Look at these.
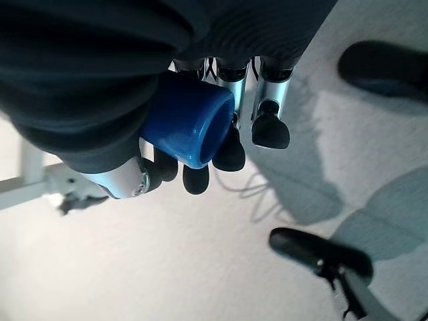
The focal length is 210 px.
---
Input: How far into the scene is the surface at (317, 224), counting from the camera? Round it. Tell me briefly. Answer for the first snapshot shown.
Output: Looks like 50 centimeters.
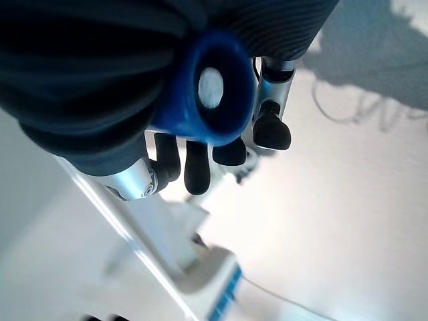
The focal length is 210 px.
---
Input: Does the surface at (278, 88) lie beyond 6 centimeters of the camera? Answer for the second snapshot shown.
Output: Yes.
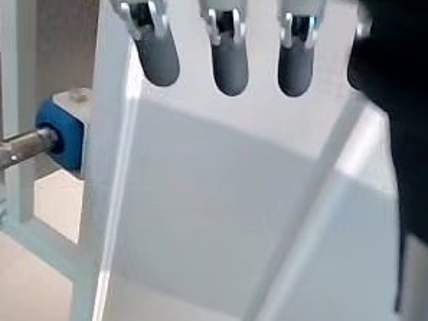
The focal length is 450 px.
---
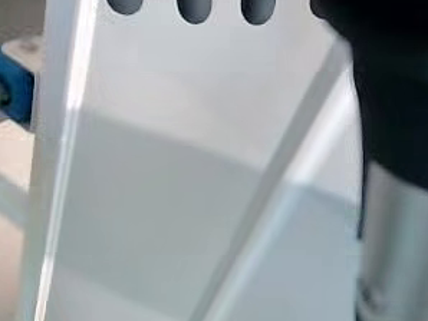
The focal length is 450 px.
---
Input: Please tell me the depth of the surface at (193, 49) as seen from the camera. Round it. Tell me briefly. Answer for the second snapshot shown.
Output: Somewhere near 6 centimeters.
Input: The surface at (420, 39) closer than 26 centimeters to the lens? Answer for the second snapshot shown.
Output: No.
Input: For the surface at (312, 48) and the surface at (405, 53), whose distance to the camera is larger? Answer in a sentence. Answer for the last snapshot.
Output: The surface at (312, 48) is further away.
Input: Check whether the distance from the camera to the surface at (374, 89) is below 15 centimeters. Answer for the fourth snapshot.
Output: Yes.
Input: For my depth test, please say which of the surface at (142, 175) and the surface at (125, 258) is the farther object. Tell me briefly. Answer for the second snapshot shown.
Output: the surface at (125, 258)
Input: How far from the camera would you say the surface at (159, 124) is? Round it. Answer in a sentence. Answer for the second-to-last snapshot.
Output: It's about 27 centimeters away.
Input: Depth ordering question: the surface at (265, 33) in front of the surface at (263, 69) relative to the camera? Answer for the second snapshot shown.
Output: Yes.
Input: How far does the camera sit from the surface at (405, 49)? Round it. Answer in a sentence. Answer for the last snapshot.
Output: I'd estimate 6 centimeters.
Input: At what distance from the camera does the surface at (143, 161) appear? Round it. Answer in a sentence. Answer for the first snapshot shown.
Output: It's roughly 10 centimeters from the lens.
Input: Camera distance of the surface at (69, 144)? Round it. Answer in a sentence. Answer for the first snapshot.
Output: It's about 6 centimeters away.
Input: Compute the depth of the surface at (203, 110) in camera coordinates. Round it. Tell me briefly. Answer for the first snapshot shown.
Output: Somewhere near 8 centimeters.
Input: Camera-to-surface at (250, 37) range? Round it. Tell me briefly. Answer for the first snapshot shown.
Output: Approximately 8 centimeters.
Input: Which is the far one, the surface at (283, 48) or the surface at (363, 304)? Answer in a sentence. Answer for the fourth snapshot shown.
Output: The surface at (283, 48), it's more distant.
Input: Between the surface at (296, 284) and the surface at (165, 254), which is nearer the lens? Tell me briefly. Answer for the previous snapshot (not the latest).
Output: The surface at (296, 284), it seems.
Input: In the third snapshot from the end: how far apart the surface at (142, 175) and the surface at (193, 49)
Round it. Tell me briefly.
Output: ~6 centimeters
